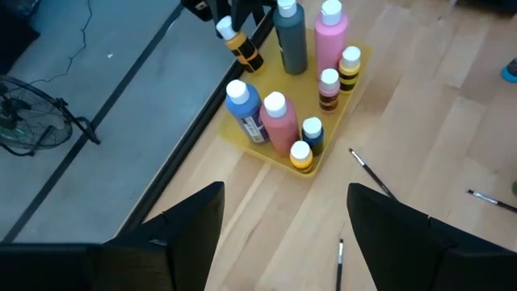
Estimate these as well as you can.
(1) In a pixel editor, which arrow, right or left, would you hold to drag a marker placed on the cap at column 237, row 92 over to the yellow-ochre paint bottle at column 350, row 57?
Solution: right
(2) If the cap at column 237, row 92 were nudged slightly to the left from the camera's view, would the cap at column 237, row 92 and the yellow-ochre paint bottle at column 350, row 57 end up closer together or further apart?
Solution: further apart
